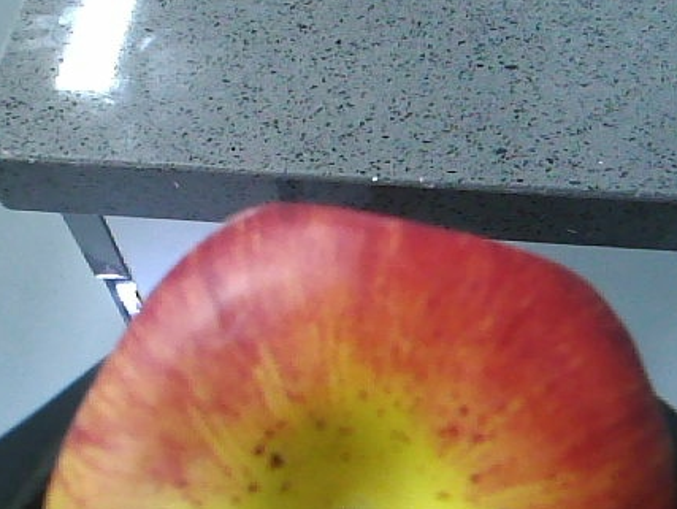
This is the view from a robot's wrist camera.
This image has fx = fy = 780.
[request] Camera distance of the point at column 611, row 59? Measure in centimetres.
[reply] Roughly 34.0 centimetres.
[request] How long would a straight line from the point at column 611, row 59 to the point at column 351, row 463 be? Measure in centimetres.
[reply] Roughly 30.7 centimetres.
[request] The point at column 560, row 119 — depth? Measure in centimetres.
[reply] Roughly 32.2 centimetres.
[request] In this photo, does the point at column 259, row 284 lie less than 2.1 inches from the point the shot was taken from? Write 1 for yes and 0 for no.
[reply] 0
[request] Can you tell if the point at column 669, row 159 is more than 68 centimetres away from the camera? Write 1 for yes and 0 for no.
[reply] 0
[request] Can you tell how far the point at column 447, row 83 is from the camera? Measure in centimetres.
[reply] Roughly 33.2 centimetres.
